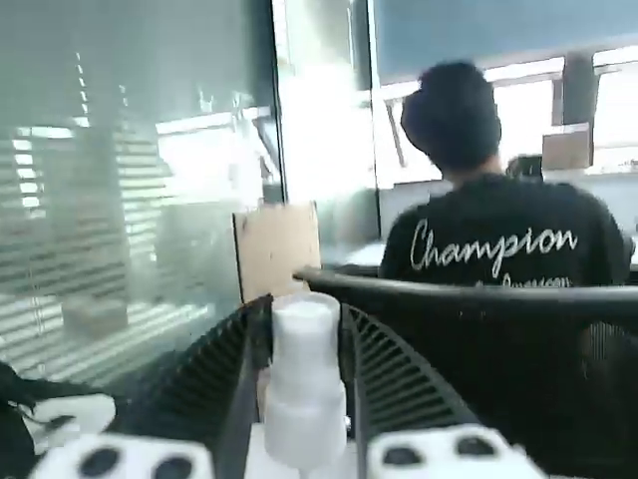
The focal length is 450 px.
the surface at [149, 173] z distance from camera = 957mm.
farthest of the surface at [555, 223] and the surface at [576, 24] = The surface at [576, 24].
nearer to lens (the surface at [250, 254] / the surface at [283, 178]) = The surface at [250, 254].
